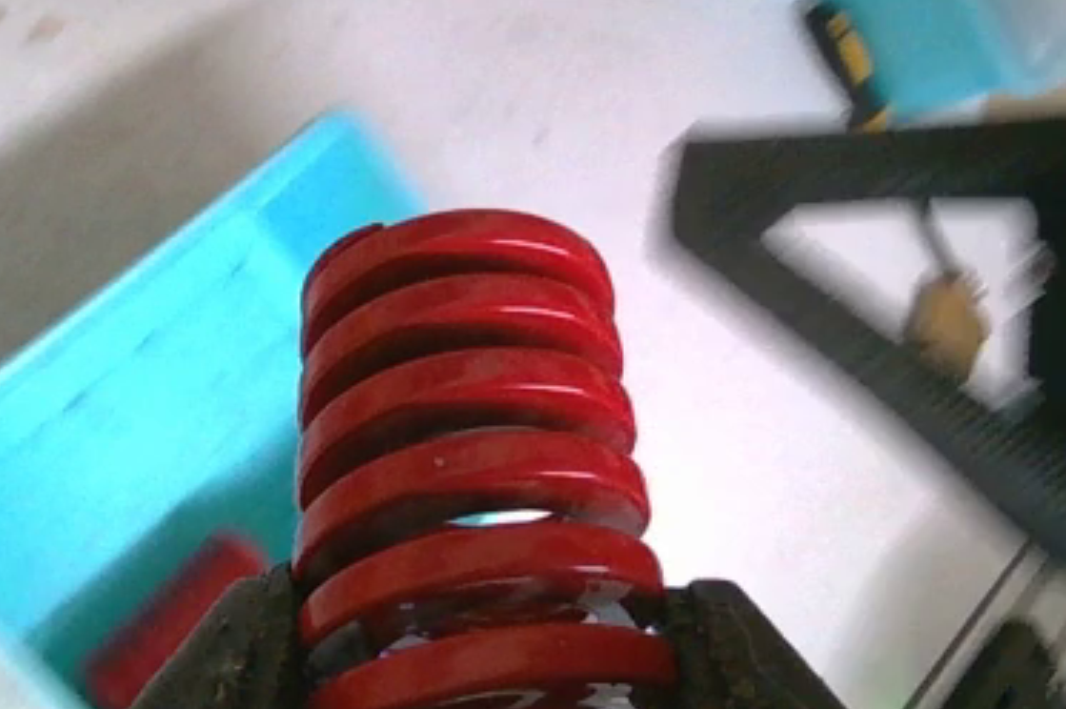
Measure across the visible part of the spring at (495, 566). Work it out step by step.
True size: about 2.8 cm
Edge pixels: (296, 569), (656, 564)
Apparent size = sqrt((656 - 296)^2 + (569 - 564)^2) = 360 px
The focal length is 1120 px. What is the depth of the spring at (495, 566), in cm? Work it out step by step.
Distance from the camera = focal length * true size / apparent size = 1120 * 2.8 / 360 = 8.7 cm
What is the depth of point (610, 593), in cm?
8.1
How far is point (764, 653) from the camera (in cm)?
7.7
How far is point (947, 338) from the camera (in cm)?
50.3
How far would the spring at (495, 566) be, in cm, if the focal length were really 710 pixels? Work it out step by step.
Distance from the camera = focal length * true size / apparent size = 710 * 2.8 / 360 = 5.5 cm
